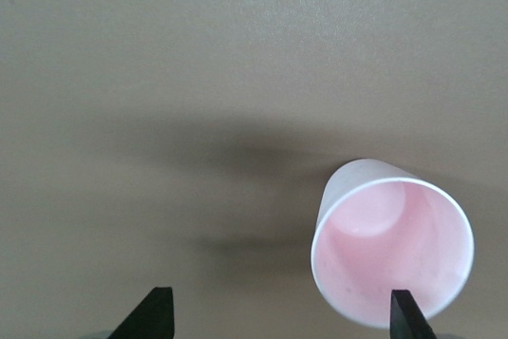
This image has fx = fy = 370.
1. I need to line up with the cup near (391, 234). How far sideways? (Unit: centimetres) Leave out the unit. Use signs: + is right.
6.5
2. How much should the hand move up or down, in its own frame, to line up with the cup near (391, 234)? (Unit: centimetres) Leave out the unit. Count up as positive.
0.6
3. In gripper-forward terms, how far away is the cup near (391, 234) from the tips? (Unit: centimetres) Leave out the unit.
7.6
